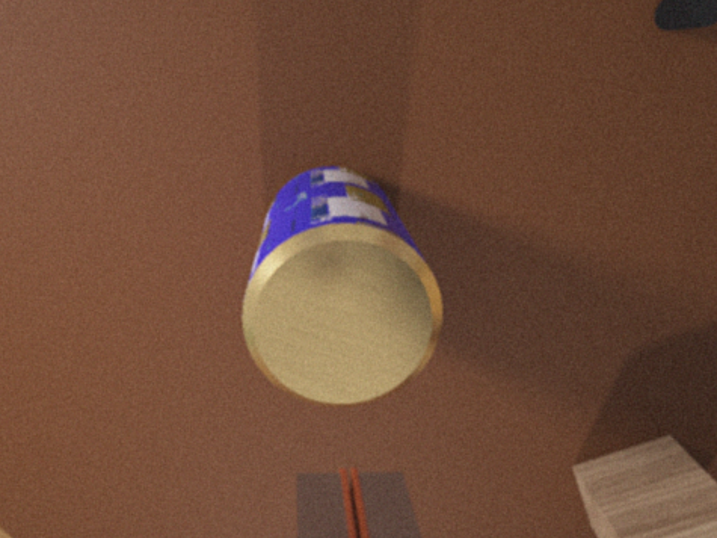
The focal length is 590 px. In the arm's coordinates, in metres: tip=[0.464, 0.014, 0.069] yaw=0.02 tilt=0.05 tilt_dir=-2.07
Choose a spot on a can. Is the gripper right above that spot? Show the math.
Can: at (338, 293)
Where the gripper would land: (332, 337)
Gap right in the picture ≈ 0.001 m
Gap up in the picture ≈ 0.015 m
Picture right, in the arm's axes = (cos(yaw), sin(yaw)) = (cos(0.02), sin(0.02)) = (1.000, 0.020)
Picture up, in the arm's axes = (-sin(yaw), cos(yaw)) = (-0.020, 1.000)
Move = gap right × picture right + gap up × picture up = 0.001 × (1.000, 0.020) + 0.015 × (-0.020, 1.000) = (0.001, 0.015) m
Target = tip + move = (0.464, 0.014) + (0.001, 0.015) = (0.465, 0.029) m
Length of the move = √(0.001² + 0.015²) = 0.015 m
Lined up (within 0.02 m)? 0.015 < 0.02, so yes
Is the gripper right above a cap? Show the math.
Cap: at (692, 9)
Where the gripper would land: (332, 337)
Gap right in the picture ≈ 0.145 m
Gap up in the picture ≈ 0.099 m
Picture right, in the arm's axes = (cos(yaw), sin(yaw)) = (cos(0.02), sin(0.02)) = (1.000, 0.020)
Picture up, in the arm's axes = (-sin(yaw), cos(yaw)) = (-0.020, 1.000)
Move = gap right × picture right + gap up × picture up = 0.145 × (1.000, 0.020) + 0.099 × (-0.020, 1.000) = (0.143, 0.102) m
Target = tip + move = (0.464, 0.014) + (0.143, 0.102) = (0.607, 0.116) m
Length of the move = √(0.143² + 0.102²) = 0.176 m
Lined up (within 0.02 m)? 0.176 ≥ 0.02, so no
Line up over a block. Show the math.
Block: at (666, 525)
Where the gripper would land: (332, 337)
Gap right in the picture ≈ 0.173 m
Gap up in the picture ≈ -0.134 m
Picture right, in the arm's axes = (cos(yaw), sin(yaw)) = (cos(0.02), sin(0.02)) = (1.000, 0.020)
Picture up, in the arm's axes = (-sin(yaw), cos(yaw)) = (-0.020, 1.000)
Move = gap right × picture right + gap up × picture up = 0.173 × (1.000, 0.020) + (-0.134) × (-0.020, 1.000) = (0.176, -0.131) m
Target = tip + move = (0.464, 0.014) + (0.176, -0.131) = (0.640, -0.117) m
Length of the move = √(0.176² + (-0.131)²) = 0.219 m
Lined up before moving (within 0.02 m)? 0.219 ≥ 0.02, so no
